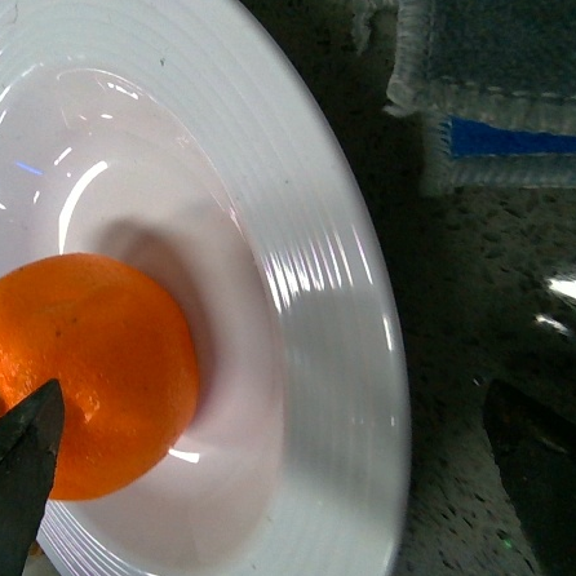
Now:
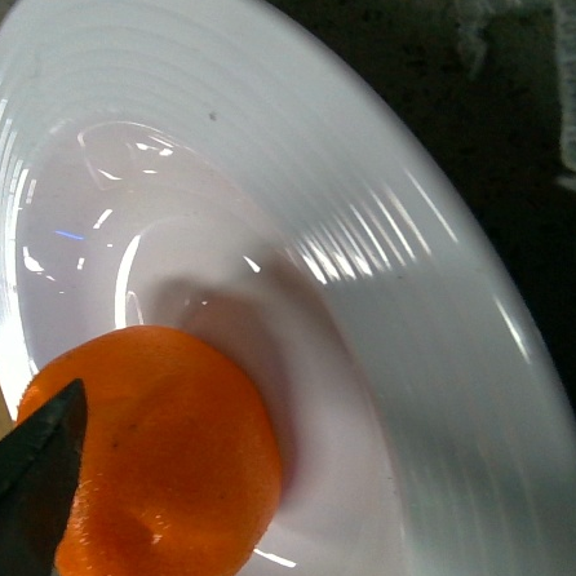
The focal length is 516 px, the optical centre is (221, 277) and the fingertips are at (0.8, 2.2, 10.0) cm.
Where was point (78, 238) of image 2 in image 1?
[36, 172]
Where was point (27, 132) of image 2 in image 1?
out of view
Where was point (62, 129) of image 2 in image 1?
[32, 73]
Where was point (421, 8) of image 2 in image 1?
[329, 0]
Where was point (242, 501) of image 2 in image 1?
[162, 395]
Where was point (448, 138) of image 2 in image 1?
[342, 102]
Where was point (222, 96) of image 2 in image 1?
[171, 44]
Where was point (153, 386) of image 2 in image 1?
[93, 292]
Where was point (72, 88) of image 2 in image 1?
[46, 35]
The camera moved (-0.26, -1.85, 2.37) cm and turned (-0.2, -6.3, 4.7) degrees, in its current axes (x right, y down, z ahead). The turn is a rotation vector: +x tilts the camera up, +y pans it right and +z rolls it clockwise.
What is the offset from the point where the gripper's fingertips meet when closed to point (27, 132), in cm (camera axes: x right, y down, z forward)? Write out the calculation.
Same point in image 1: out of view, so can't triangulate
Depth ≈ 14.2 cm
Right of the camera = (x − centre x) × depth / focal length = (27 − 221) × 14.2 / 516 = -5.3 cm
Down from the camera = (y − centre y) × depth / focal length = (132 − 277) × 14.2 / 516 = -4.0 cm
Offset = (right, down, depth) − fingertips = (-5.3, -4.0, 14.2) − (0.8, 2.2, 10.0) = (-6.1, -6.2, 4.2) cm
Would the fingertips close on that exact spot? no
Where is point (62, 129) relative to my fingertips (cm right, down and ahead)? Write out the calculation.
Same point in image 1: (32, 73)
Lens distortion: small
Corrected for the turn = (32, 73) rotated by (0.2, 6.3, -4.7) degrees = (78, 91)
Parallax in y = 91 − 129 = -38 px
Pixels from centre = 91 − 277 = -186 px
Depth = (focal length × move down − pixels from centre × move ahead) / parallax = (516 × (-1.85) − (-186) × 2.37) / (-38) = (-954.6 − (-440.82)) / (-38) = -513.78 / (-38) = 13.5 cm
Right of the camera = (x − centre x) × depth / focal length = (62 − 221) × 13.5 / 516 = -4.2 cm
Down from the camera = (y − centre y) × depth / focal length = (129 − 277) × 13.5 / 516 = -3.9 cm
Offset = (right, down, depth) − fingertips = (-4.2, -3.9, 13.5) − (0.8, 2.2, 10.0) = (-5.0, -6.1, 3.5) cm
Would the fingertips close on that exact spot? no
